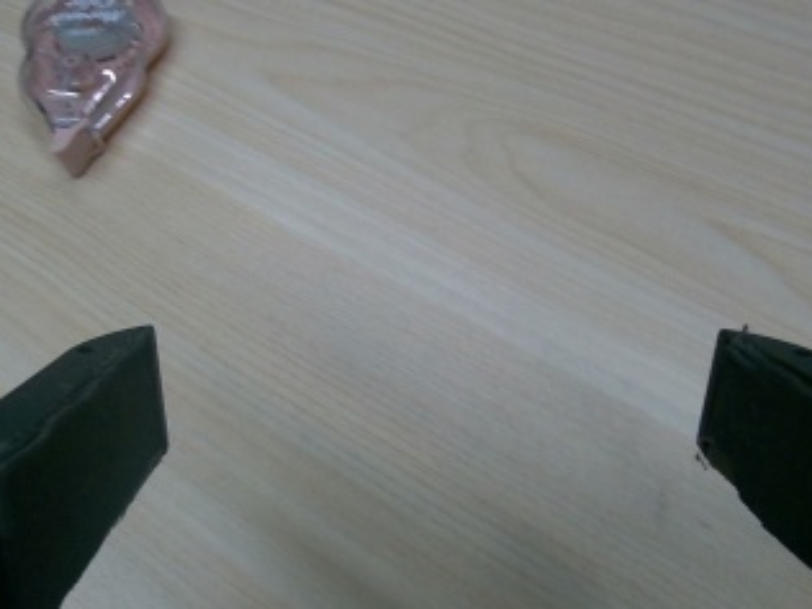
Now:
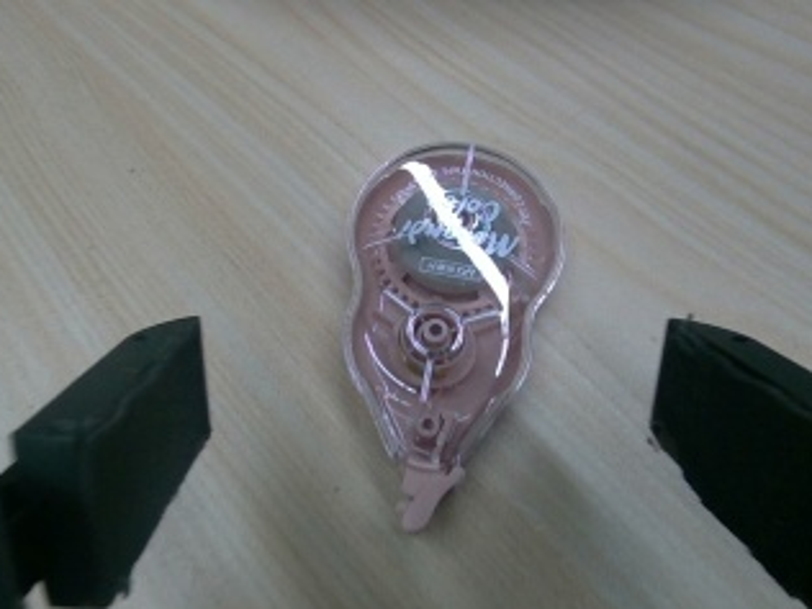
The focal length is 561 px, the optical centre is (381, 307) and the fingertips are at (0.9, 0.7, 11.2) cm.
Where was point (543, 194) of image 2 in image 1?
[161, 5]
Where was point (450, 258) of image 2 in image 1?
[84, 26]
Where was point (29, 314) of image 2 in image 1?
out of view
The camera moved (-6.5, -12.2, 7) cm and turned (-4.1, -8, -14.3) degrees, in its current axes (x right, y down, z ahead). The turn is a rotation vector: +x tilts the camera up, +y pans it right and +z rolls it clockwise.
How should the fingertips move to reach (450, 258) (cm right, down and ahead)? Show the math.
Match in image 1: (84, 26)
Lens distortion: small
Corrected for the turn = (84, 26) rotated by (4.1, 8, 14.3) degrees = (248, -65)
Parallax in y = -65 - 258 = -323 px
Pixels from centre = -65 - 307 = -372 px
Depth = (focal length * move down - pixels from centre * move ahead) / parallax = (561 * (-12.2) - (-372) * 7) / (-323) = (-6844.2 - (-2604)) / (-323) = -4240.2 / (-323) = 13.1 cm
Right of the camera = (x - centre x) * depth / focal length = (450 - 381) * 13.1 / 561 = 1.6 cm
Down from the camera = (y - centre y) * depth / focal length = (258 - 307) * 13.1 / 561 = -1.1 cm
From the fingertips = (right, down, depth) - fingertips = (1.6, -1.1, 13.1) - (0.9, 0.7, 11.2) = (0.7, -1.8, 1.9) cm
Between the fingers? no
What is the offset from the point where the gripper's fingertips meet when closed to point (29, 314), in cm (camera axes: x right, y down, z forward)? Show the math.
Match in image 1: out of view, so can't triangulate
Estimated depth ~ 13.9 cm
Right of the camera = (x - centre x) * depth / focal length = (29 - 381) * 13.9 / 561 = -8.7 cm
Down from the camera = (y - centre y) * depth / focal length = (314 - 307) * 13.9 / 561 = 0.2 cm
From the fingertips = (right, down, depth) - fingertips = (-8.7, 0.2, 13.9) - (0.9, 0.7, 11.2) = (-9.6, -0.5, 2.7) cm
Between the fingers? no
